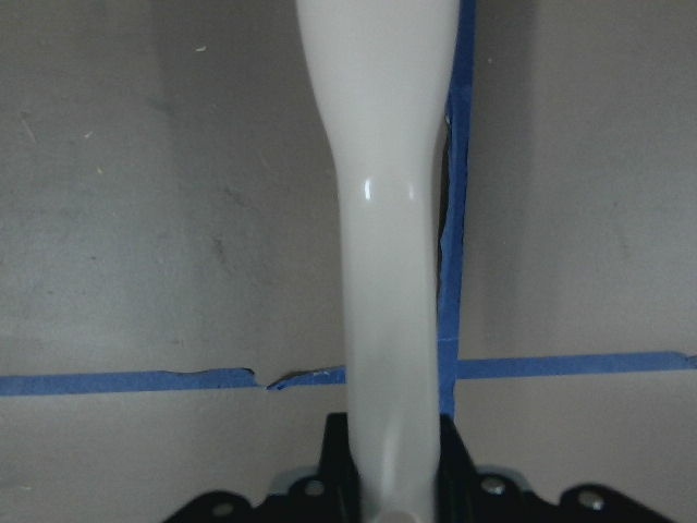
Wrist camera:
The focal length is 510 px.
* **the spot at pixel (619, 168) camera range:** 0.194 m.
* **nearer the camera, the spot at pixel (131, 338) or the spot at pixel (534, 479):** The spot at pixel (131, 338).
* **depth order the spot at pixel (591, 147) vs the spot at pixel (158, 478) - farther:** The spot at pixel (158, 478).
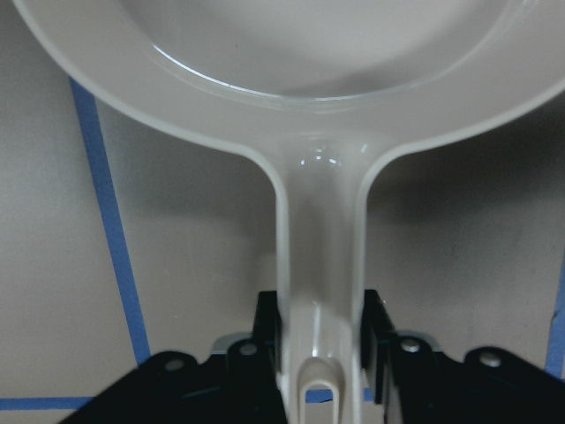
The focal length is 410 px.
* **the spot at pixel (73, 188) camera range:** 0.206 m.
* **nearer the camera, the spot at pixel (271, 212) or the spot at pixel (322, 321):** The spot at pixel (322, 321).
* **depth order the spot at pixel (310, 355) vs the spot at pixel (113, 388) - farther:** The spot at pixel (310, 355).
